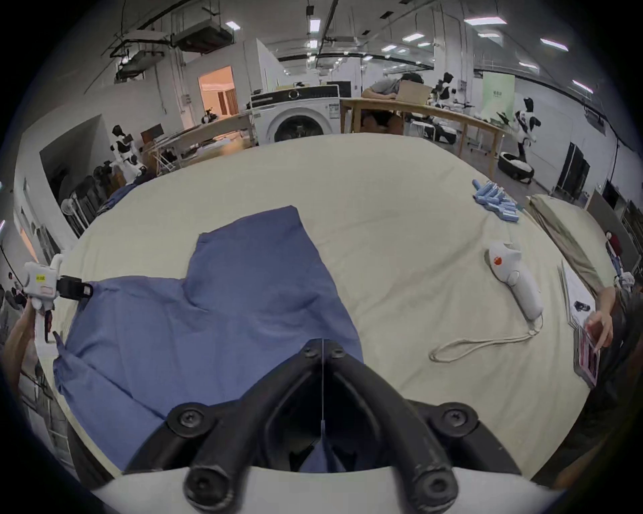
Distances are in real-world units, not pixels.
Find the distance between the spot at (457, 298) and the spot at (401, 265). 82 mm.
Of the spot at (401, 265) and the spot at (358, 103), which has the smaller depth? The spot at (401, 265).
Which sits in front relative to the camera, the spot at (336, 116) or the spot at (457, 298)? The spot at (457, 298).
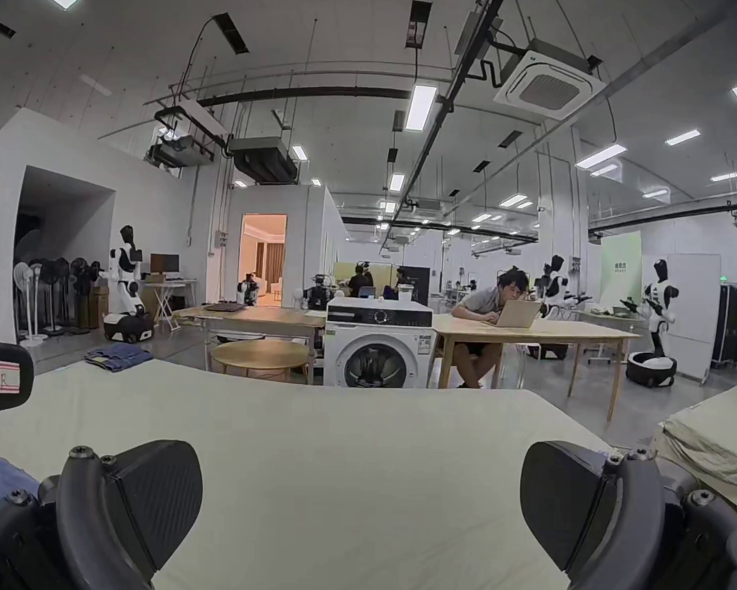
Find the distance between the spot at (554, 260) and the spot at (429, 228). 4501 mm.
Of the spot at (480, 439) and the spot at (372, 56), which has the smaller depth? The spot at (480, 439).
Which sits in front relative to the camera, the spot at (406, 50) or the spot at (429, 228)? The spot at (406, 50).
